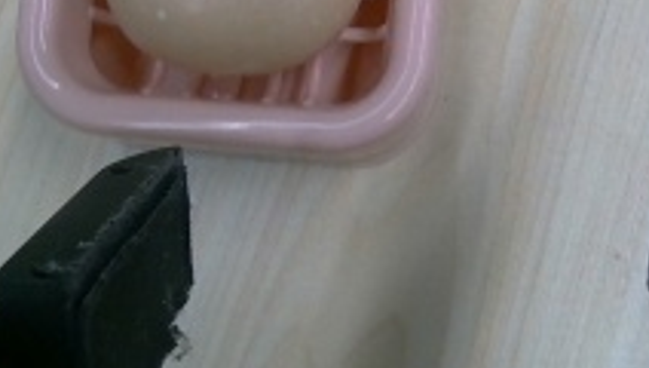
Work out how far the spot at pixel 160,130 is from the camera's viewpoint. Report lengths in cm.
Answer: Roughly 13.4cm.
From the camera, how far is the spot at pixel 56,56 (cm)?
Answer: Roughly 13.8cm.
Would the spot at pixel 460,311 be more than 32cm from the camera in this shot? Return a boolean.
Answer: False
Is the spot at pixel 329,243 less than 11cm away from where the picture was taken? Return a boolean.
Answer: False
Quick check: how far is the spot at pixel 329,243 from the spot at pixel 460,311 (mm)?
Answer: Roughly 34mm.
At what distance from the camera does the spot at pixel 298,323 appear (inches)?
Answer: Roughly 6.3in.
